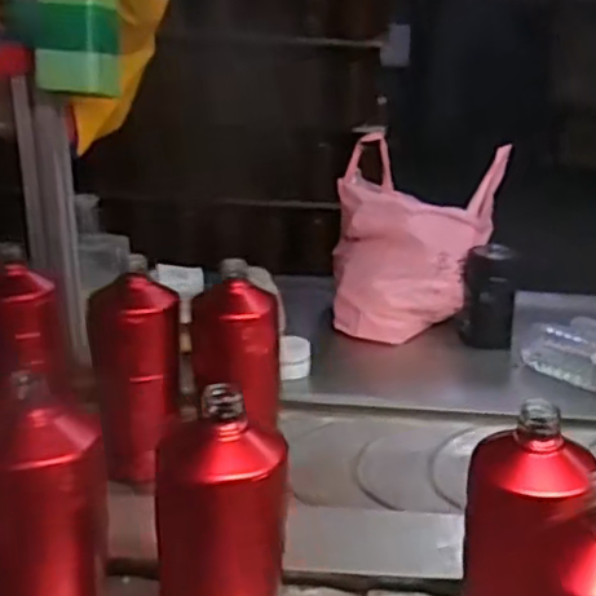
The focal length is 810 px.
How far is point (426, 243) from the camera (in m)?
1.121
